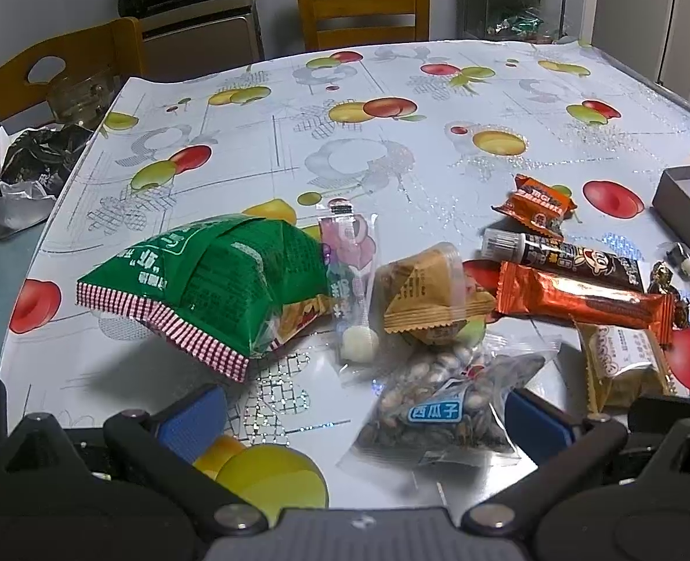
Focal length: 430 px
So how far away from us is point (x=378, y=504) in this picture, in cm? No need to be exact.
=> 18
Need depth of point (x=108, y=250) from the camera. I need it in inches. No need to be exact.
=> 13
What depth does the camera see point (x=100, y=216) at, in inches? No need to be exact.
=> 15
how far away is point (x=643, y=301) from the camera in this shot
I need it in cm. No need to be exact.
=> 23
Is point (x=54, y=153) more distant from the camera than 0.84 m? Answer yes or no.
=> No
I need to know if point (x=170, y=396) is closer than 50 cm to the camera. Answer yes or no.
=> Yes
